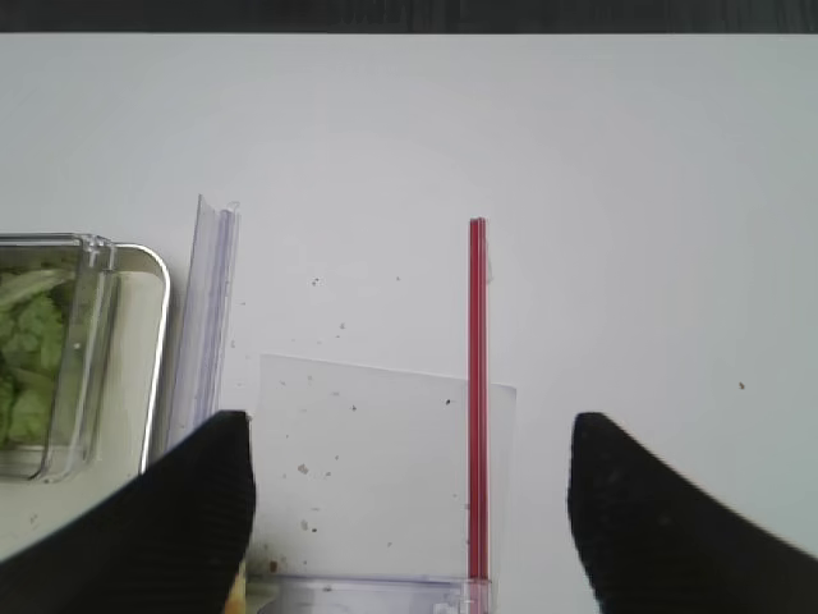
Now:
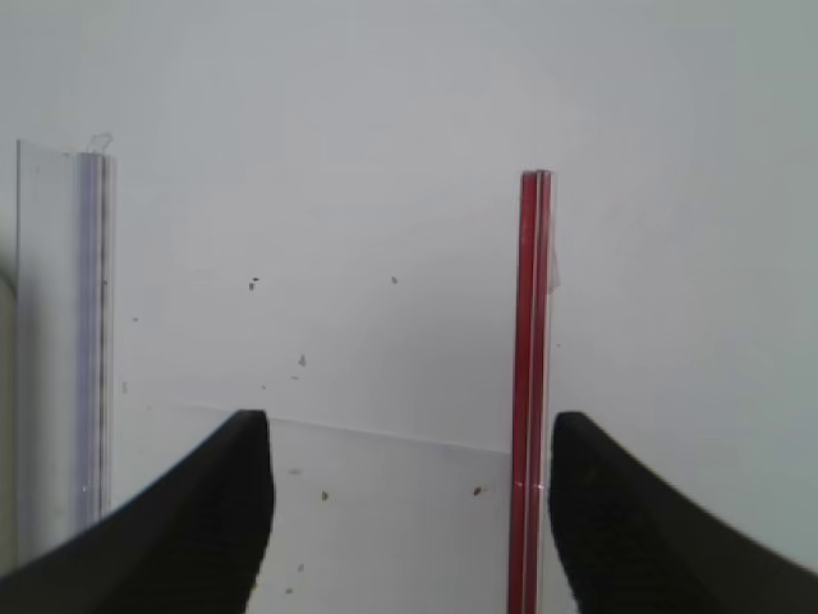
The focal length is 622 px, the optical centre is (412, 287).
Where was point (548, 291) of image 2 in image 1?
[487, 282]
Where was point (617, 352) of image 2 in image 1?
[528, 318]
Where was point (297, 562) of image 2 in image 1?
[334, 451]
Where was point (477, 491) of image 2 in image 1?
[448, 402]
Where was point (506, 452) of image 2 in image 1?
[465, 378]
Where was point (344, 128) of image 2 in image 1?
[370, 198]
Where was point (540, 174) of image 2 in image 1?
[479, 220]
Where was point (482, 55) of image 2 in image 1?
[446, 161]
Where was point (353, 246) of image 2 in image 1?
[374, 260]
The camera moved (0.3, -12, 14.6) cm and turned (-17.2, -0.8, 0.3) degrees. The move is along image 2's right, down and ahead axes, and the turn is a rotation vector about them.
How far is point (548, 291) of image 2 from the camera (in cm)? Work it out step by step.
Same point in image 1: (487, 282)
Lens distortion: small
With the camera's turn undone = (487, 282) rotated by (17.2, 0.8, -0.3) degrees = (499, 88)
Disparity in y = 88 − 291 = -203 px
Pixels from centre = 88 − 287 = -199 px
Depth = (focal length × move down − pixels from centre × move ahead) ÷ disparity = (622 × (-12) − (-199) × 14.6) ÷ (-203) = (-7464 − (-2905.4)) ÷ (-203) = -4558.6 ÷ (-203) = 22.5 cm
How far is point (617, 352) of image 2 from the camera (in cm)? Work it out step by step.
Same point in image 1: (528, 318)
Lens distortion: small
With the camera's turn undone = (528, 318) rotated by (17.2, 0.8, -0.3) degrees = (540, 127)
Disparity in y = 127 − 352 = -225 px
Pixels from centre = 127 − 287 = -160 px
Depth = (focal length × move down − pixels from centre × move ahead) ÷ disparity = (622 × (-12) − (-160) × 14.6) ÷ (-225) = (-7464 − (-2336)) ÷ (-225) = -5128 ÷ (-225) = 22.8 cm
